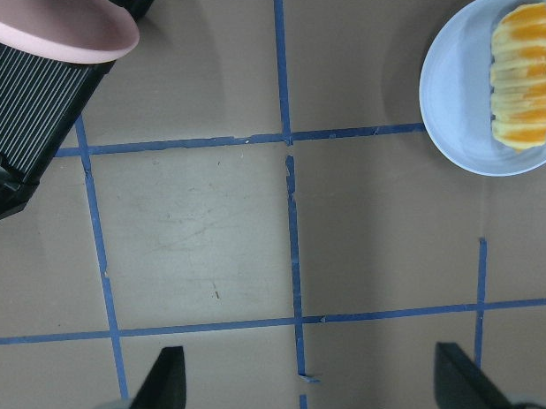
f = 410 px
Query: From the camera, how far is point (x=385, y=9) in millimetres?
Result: Roughly 459 mm
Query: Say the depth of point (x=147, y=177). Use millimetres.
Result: Roughly 493 mm
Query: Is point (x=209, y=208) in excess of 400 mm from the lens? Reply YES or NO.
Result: YES
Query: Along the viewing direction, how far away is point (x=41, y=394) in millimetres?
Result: Roughly 556 mm
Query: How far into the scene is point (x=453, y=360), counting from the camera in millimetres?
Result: Roughly 129 mm
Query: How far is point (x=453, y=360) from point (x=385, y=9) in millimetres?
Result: Roughly 430 mm
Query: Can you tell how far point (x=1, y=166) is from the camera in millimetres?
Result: Roughly 467 mm
